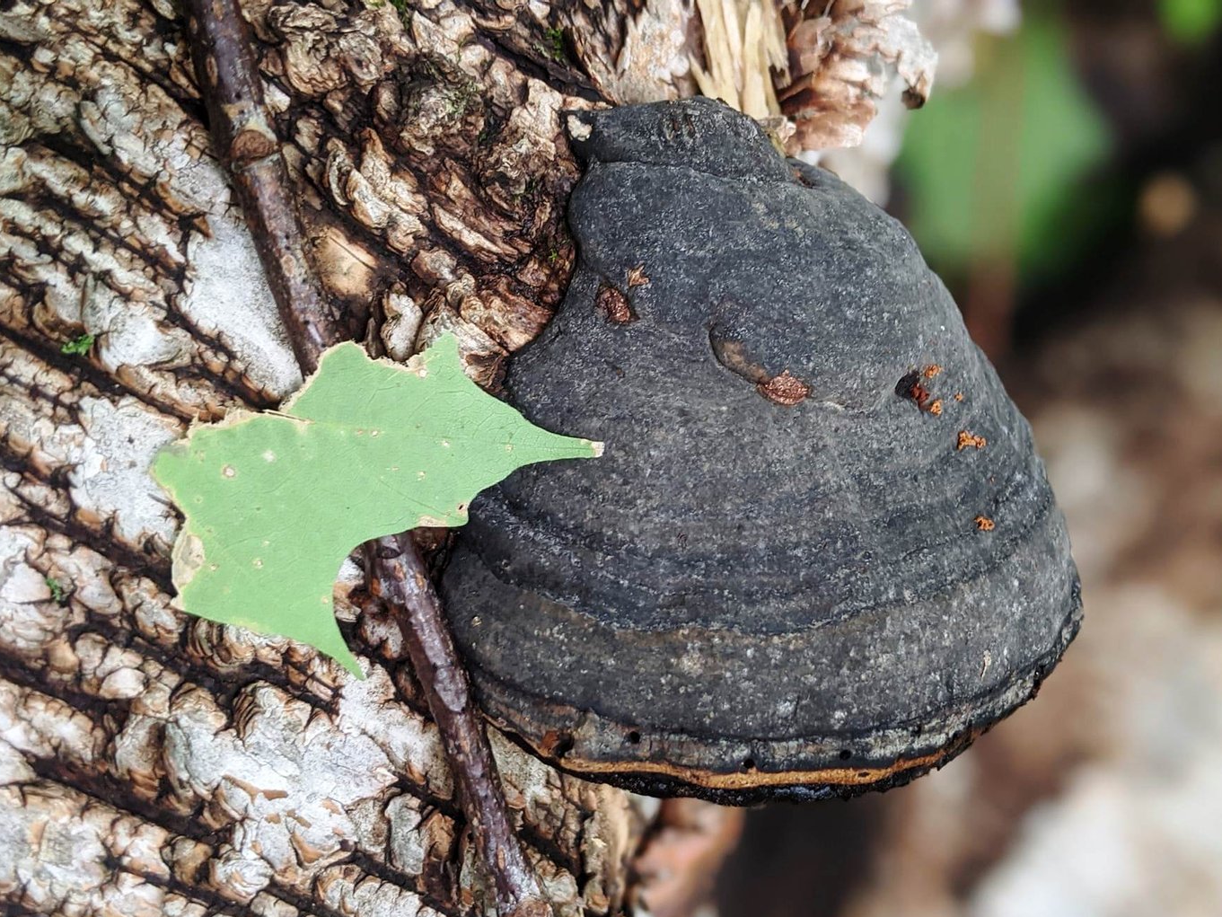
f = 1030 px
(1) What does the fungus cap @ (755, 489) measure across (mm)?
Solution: 120
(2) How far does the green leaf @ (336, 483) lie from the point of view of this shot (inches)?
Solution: 6.7
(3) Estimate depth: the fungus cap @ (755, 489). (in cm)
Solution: 17.3
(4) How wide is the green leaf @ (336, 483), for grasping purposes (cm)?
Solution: 6.0
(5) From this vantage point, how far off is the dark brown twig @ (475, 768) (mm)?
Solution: 187
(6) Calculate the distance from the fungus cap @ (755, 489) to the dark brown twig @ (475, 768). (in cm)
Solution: 7.2
